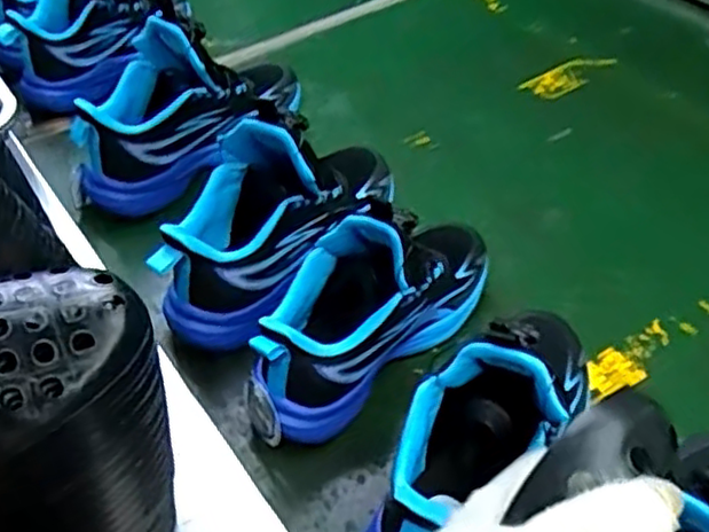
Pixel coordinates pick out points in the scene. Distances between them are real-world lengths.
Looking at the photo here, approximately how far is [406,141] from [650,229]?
0.821 feet

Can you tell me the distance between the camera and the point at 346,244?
1.730 ft

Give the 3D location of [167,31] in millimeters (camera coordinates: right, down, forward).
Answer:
(-164, -203, 654)

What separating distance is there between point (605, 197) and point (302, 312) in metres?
0.338

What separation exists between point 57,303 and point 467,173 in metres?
0.491

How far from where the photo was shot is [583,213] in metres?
0.712

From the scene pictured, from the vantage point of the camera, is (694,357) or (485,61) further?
(485,61)

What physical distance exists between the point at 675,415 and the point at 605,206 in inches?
9.06

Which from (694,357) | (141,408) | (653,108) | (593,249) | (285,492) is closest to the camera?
(141,408)

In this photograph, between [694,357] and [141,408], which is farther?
[694,357]

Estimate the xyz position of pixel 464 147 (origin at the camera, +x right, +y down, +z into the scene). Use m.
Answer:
(0.108, -0.118, 0.775)

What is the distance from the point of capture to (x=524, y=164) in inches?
29.38

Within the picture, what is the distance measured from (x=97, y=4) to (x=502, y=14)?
0.483 meters

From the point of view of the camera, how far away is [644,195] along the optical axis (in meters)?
0.729

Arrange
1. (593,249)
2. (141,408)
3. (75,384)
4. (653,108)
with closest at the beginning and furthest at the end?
(75,384) → (141,408) → (593,249) → (653,108)

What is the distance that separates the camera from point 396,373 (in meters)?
0.584

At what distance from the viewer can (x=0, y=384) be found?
11.97 inches

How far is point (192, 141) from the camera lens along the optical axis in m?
0.699

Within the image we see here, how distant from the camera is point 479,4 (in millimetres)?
975

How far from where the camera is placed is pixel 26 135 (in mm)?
793

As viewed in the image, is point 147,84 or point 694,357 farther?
point 147,84

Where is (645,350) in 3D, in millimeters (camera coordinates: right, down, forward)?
(223, 66, 604)

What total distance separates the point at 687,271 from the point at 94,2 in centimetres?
63.8
